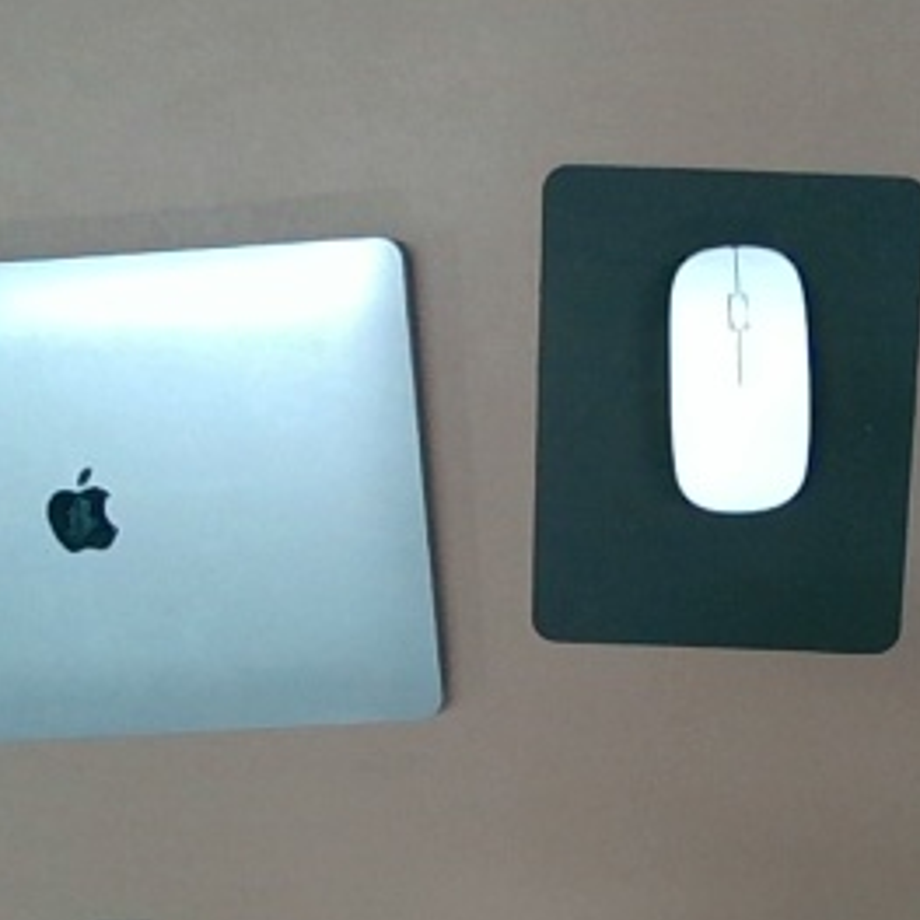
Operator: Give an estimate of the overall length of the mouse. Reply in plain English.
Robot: close to 112mm
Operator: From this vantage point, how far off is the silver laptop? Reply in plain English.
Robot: About 590mm from the camera.
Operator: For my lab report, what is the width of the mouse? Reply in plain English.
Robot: Something like 59mm.
